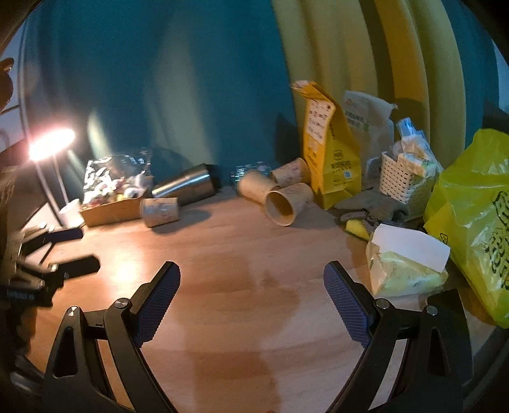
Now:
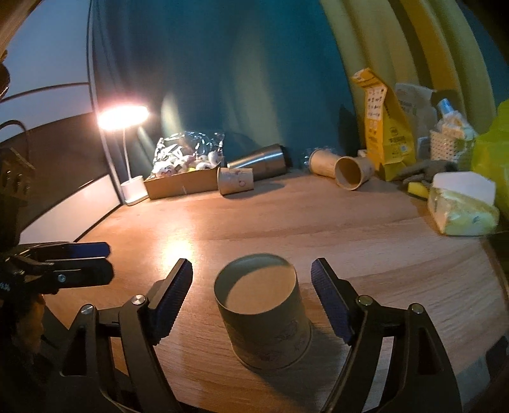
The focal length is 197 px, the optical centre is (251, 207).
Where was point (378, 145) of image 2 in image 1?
[318, 170]
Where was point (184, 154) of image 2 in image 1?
[112, 179]
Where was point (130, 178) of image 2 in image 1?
[68, 202]
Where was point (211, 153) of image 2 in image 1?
[138, 176]
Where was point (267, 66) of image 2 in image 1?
[195, 73]
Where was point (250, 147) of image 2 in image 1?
[178, 163]
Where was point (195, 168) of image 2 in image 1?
[123, 195]
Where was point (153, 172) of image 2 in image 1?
[85, 202]
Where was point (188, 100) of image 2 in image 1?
[112, 117]
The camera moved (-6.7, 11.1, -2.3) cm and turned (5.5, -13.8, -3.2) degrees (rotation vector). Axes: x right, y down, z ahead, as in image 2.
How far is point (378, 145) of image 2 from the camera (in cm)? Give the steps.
Match in image 1: (318, 170)
Lens distortion: too large to triangulate
Depth by eye ≈ 36.6 cm
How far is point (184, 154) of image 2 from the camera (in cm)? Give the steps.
Match in image 1: (112, 179)
Lens distortion: too large to triangulate
Depth by eye ≈ 56.7 cm
